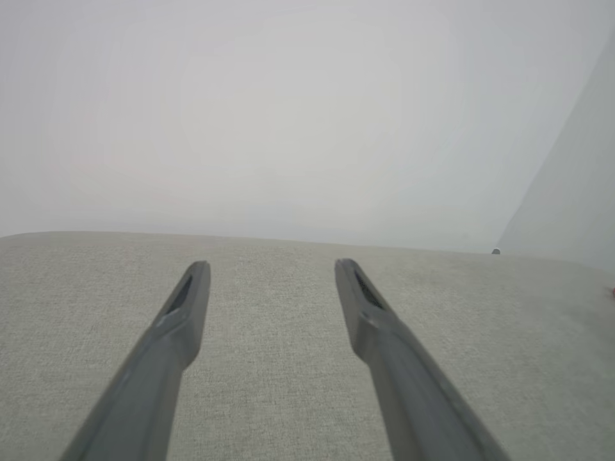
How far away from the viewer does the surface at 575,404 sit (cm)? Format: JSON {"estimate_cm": 27.7}
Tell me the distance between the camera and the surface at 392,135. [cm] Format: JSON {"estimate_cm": 60.9}
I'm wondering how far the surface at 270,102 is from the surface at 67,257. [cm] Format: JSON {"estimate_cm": 37.5}
